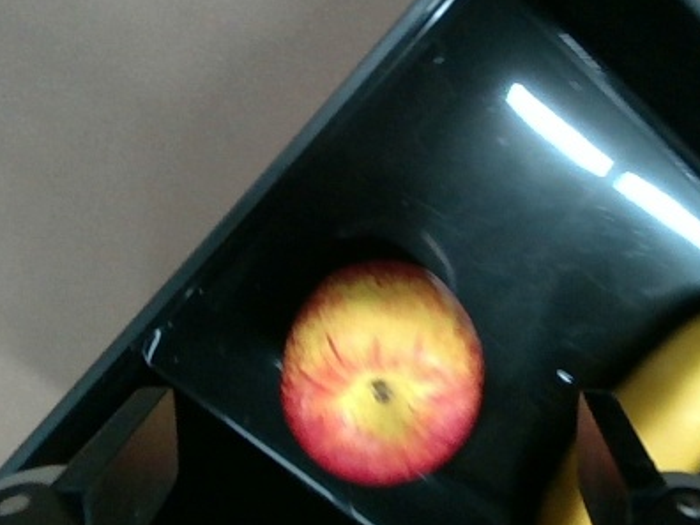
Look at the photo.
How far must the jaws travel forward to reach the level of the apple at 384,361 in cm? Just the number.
6.0
